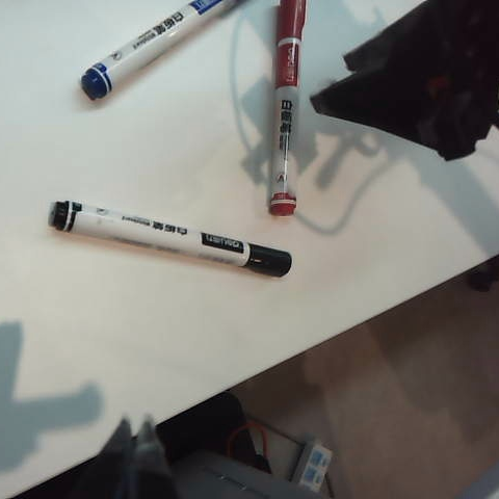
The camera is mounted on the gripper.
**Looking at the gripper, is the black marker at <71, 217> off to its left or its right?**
left

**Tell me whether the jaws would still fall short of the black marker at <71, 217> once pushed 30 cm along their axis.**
no

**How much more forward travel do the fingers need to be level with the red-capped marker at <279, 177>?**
approximately 21.9 cm

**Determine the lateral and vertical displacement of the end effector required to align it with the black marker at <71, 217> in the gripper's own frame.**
4.7 cm to the left, 2.0 cm down

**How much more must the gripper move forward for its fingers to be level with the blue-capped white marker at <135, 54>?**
approximately 21.5 cm

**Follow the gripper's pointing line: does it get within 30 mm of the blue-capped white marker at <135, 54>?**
no

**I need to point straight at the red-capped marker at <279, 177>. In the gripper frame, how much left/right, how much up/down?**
6.9 cm to the right, 2.4 cm down

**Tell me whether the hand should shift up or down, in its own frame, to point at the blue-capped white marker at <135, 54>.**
up

